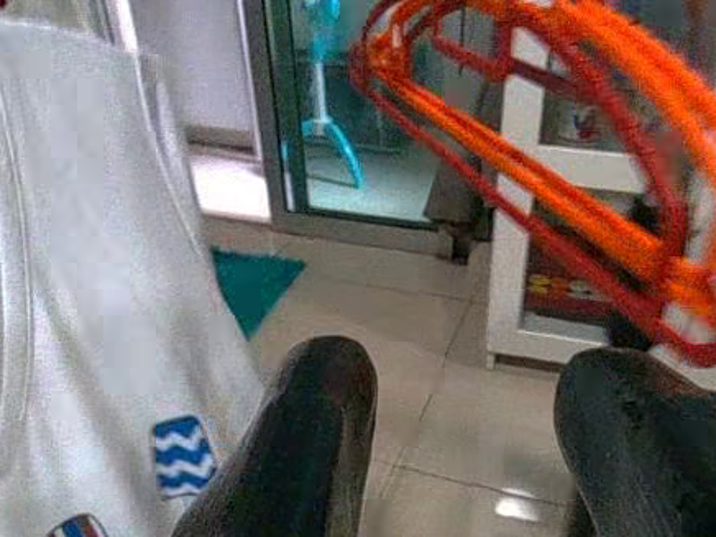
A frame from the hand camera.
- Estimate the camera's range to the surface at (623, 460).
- 7.4 centimeters.
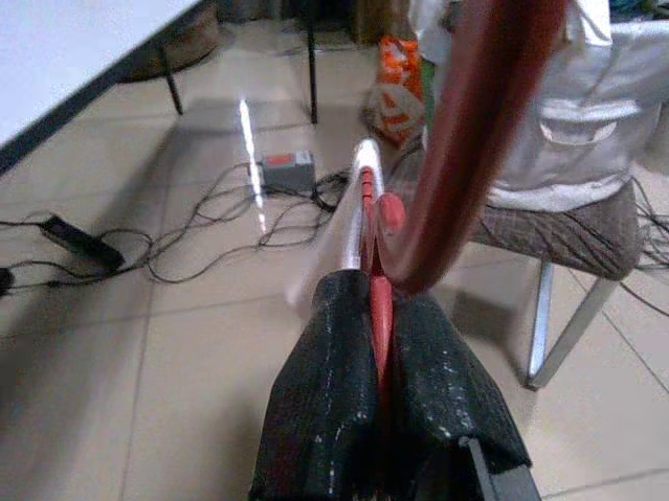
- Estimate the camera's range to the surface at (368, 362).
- 6.2 centimeters.
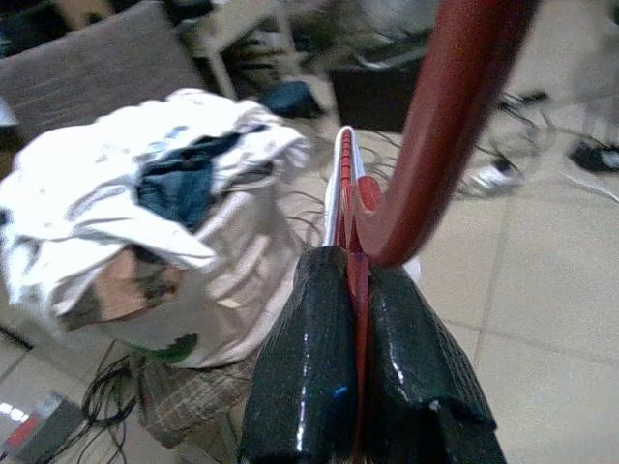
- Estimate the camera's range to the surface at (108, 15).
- 113.6 centimeters.
